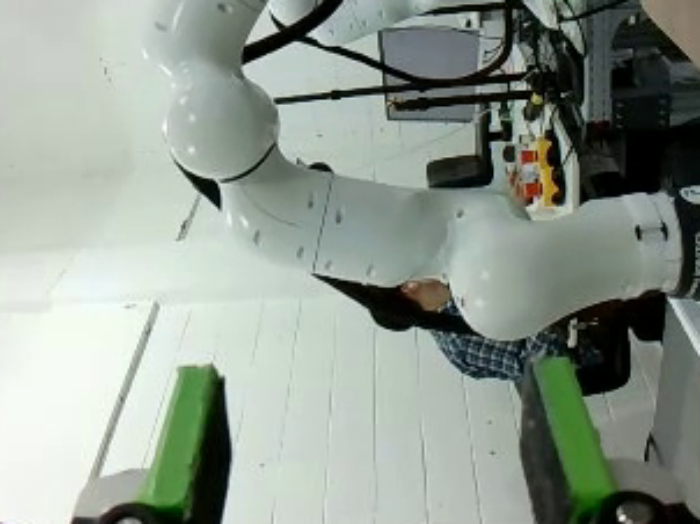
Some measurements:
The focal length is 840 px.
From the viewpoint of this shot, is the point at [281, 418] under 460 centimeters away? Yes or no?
Yes

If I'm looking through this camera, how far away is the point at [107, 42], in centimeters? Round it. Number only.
464

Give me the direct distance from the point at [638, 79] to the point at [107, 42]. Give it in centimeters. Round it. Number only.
345

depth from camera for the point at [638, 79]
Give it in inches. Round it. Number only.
82

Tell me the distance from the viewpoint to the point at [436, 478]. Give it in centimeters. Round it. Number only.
284

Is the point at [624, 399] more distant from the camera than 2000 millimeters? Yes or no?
Yes

